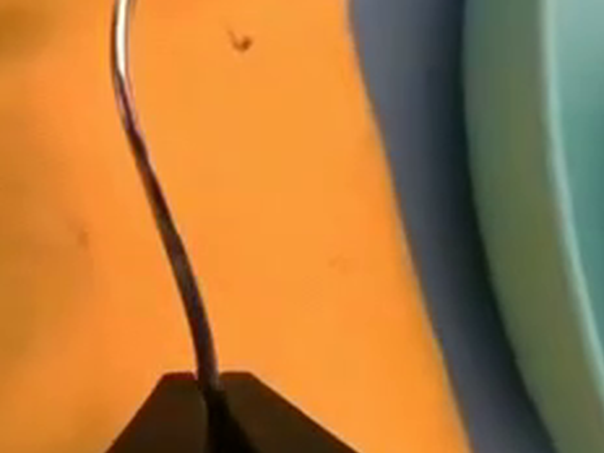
Q1. Going by depth from the camera, is point (558,256) the nearer one relative to the fork at (131,118)? Write 1 for yes and 0 for no.
A1. 0

Q2. What depth does the camera see point (238,199) at?
A2. 14.5 cm

Q3. I want to know how far point (53,95) is from the camera.
A3. 11.8 cm

Q4. How far off is point (1,292) from whoever took this picture?
A4. 11.0 cm

Q5. Please determine how far apart the fork at (131,118) and point (571,35) are.
A5. 13.3 cm

Q6. how far away is point (162,61) from the camera in this shot
A6. 13.6 cm

Q7. Point (373,389): less than 30 cm from camera? Write 1 for yes and 0 for no.
A7. 1

Q8. What's the depth of point (571,35) in this frame?
A8. 22.1 cm

